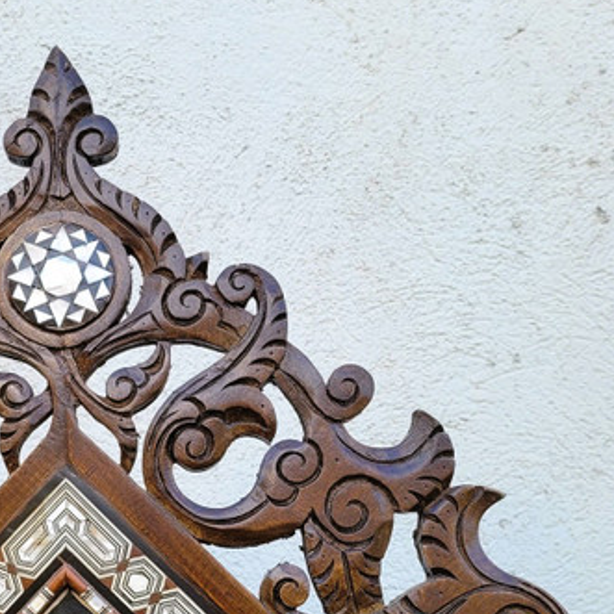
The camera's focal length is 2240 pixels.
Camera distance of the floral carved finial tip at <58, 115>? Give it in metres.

The floral carved finial tip at <58, 115> sits about 1.638 metres away.

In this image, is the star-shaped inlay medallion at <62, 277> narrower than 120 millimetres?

Yes.

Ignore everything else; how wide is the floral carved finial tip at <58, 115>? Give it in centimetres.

The floral carved finial tip at <58, 115>: about 7.3 centimetres.

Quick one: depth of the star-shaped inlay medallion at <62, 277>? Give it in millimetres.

Its depth is about 1608 millimetres.

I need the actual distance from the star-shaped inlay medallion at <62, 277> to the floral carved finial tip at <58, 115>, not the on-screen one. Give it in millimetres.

approx 124 millimetres

